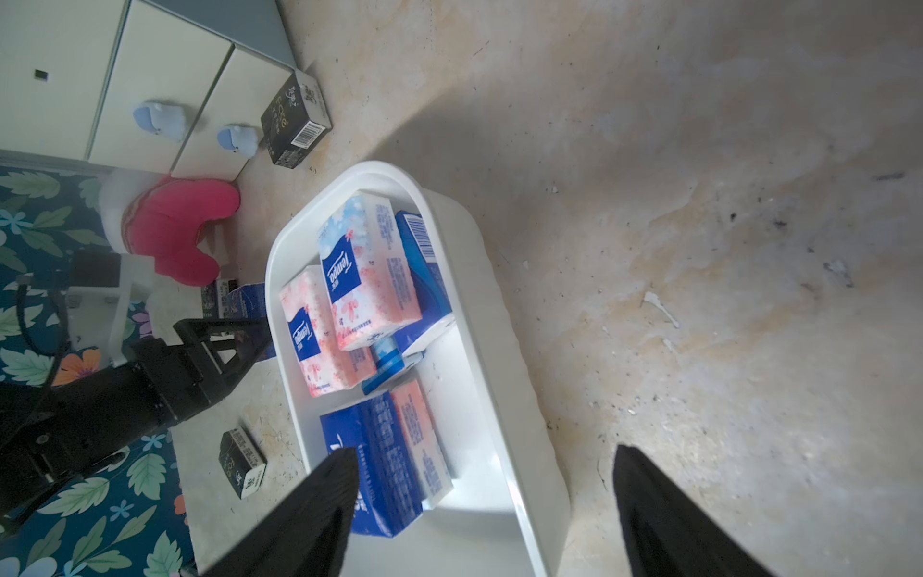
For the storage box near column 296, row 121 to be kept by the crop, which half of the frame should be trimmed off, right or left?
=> Right
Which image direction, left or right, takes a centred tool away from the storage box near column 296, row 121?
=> Right
